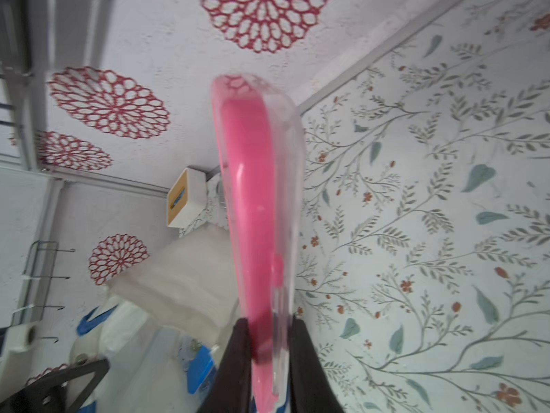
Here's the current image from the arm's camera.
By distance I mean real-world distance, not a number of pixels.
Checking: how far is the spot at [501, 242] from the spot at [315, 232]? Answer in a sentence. My estimate is 22.1 centimeters.
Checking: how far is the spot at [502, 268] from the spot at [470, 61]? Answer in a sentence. My estimate is 21.1 centimeters.
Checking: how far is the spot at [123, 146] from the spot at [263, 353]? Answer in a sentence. My estimate is 69.5 centimeters.
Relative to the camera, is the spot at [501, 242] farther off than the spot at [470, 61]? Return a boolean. False
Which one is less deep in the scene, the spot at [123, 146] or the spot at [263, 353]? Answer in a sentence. The nearer one is the spot at [263, 353].
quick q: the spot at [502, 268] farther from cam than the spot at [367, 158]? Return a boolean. False
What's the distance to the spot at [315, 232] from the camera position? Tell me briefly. Close to 38.8 centimeters.
